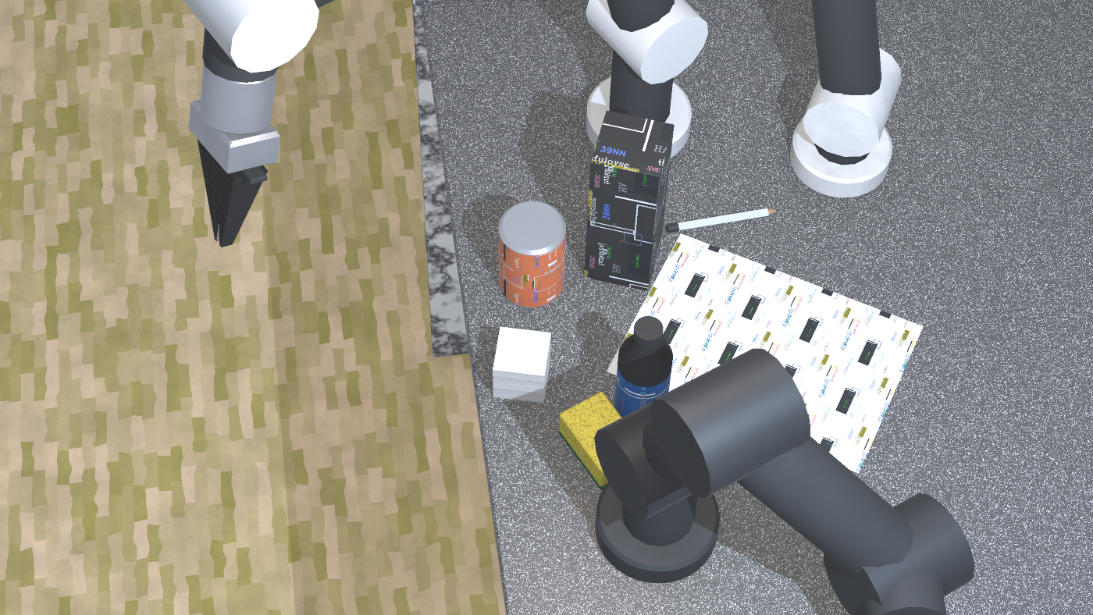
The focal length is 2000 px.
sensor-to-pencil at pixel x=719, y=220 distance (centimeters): 232
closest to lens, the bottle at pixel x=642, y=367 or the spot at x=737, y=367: spot at x=737, y=367
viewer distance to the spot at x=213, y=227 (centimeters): 205
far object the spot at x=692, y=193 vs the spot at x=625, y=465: spot at x=692, y=193
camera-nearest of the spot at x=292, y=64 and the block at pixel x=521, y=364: block at pixel x=521, y=364
